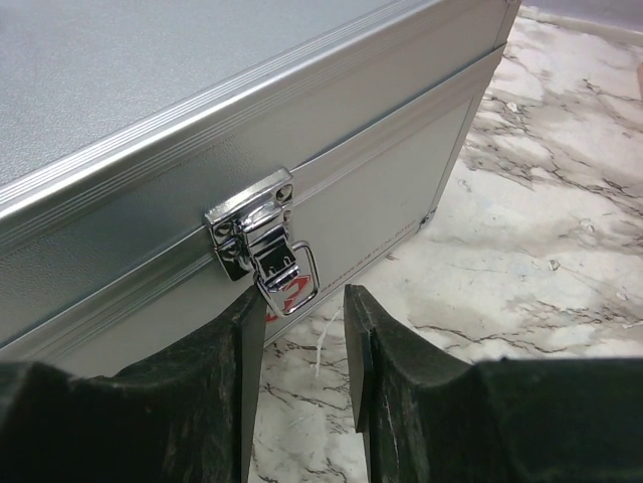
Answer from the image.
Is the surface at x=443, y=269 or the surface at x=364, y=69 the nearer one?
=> The nearer one is the surface at x=364, y=69.
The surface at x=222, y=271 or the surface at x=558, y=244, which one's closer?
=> The surface at x=222, y=271 is closer.
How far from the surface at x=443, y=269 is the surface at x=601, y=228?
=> Close to 11.7 cm.
